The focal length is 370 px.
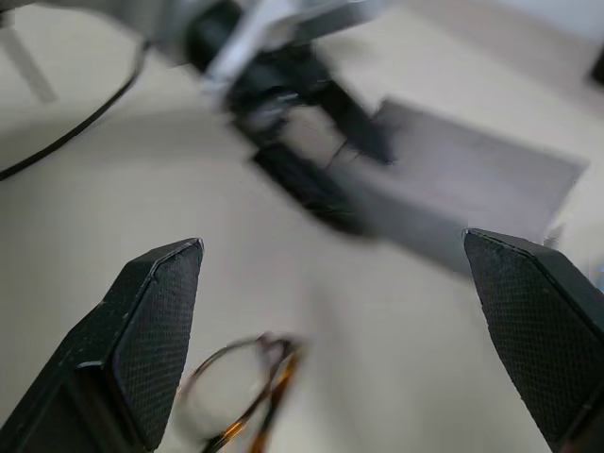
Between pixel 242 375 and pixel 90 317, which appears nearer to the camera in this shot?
pixel 90 317

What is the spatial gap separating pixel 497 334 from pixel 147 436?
0.076 m

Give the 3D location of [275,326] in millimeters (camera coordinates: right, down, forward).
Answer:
(-12, 54, 201)

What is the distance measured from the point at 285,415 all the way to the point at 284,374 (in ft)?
0.064

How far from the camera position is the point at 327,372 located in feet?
0.609

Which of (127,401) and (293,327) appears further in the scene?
(293,327)

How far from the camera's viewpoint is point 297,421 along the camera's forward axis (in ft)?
0.555

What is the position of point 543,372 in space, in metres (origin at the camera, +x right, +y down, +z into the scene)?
(0.046, 0.027, 0.069)

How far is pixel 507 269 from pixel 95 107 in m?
0.353

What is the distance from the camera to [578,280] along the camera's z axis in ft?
0.220

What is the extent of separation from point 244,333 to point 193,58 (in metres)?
0.147

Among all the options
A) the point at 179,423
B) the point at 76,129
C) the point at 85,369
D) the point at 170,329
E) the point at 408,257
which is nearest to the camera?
the point at 85,369

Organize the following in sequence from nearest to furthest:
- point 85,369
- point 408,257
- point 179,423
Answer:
point 85,369 < point 179,423 < point 408,257

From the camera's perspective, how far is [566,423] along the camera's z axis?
63mm

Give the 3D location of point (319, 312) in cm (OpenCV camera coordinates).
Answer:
(1.2, 4.8, 20.8)

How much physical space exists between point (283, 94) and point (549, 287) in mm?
161

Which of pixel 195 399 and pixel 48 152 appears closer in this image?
pixel 195 399

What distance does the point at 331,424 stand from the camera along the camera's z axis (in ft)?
0.554

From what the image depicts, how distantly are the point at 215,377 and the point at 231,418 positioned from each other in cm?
2.1

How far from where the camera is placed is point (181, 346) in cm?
8.3

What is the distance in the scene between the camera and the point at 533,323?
0.233 feet

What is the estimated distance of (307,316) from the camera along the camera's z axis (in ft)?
0.676

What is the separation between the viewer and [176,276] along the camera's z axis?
3.19 inches
